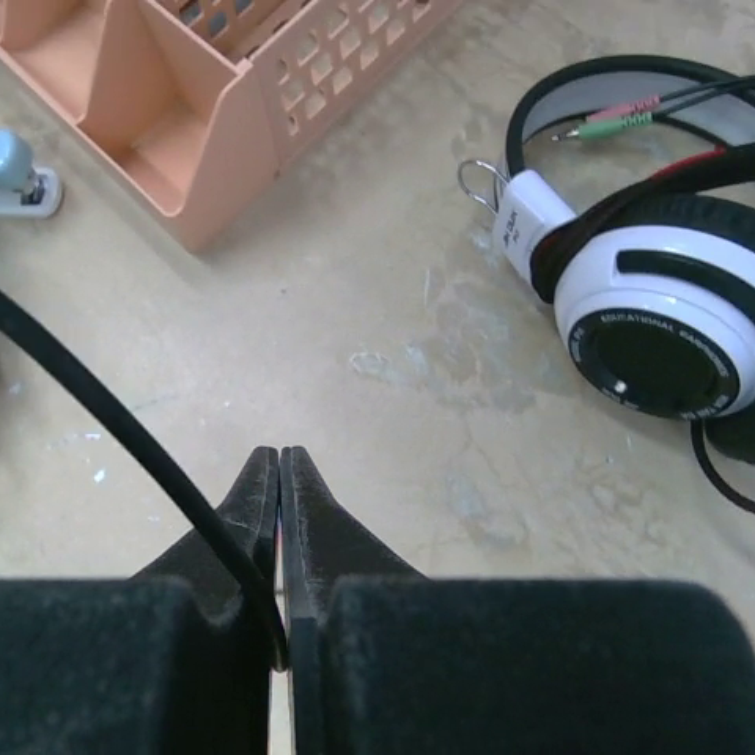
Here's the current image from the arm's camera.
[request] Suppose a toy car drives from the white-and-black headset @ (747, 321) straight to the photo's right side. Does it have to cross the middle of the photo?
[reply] no
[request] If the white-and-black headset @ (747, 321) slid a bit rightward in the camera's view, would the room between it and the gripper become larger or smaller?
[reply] larger
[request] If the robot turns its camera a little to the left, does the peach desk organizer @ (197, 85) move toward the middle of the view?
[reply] yes
